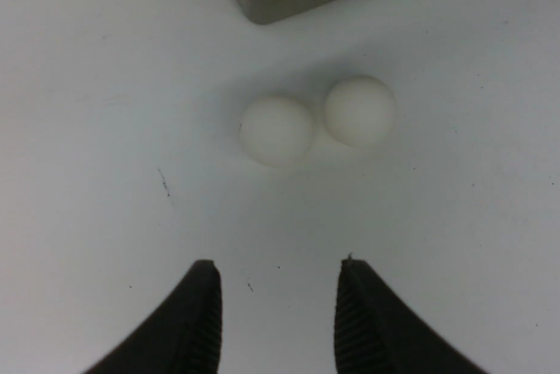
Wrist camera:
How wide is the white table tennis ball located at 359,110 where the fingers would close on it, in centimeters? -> 3.9 cm.
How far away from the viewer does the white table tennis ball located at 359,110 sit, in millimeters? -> 294 mm.
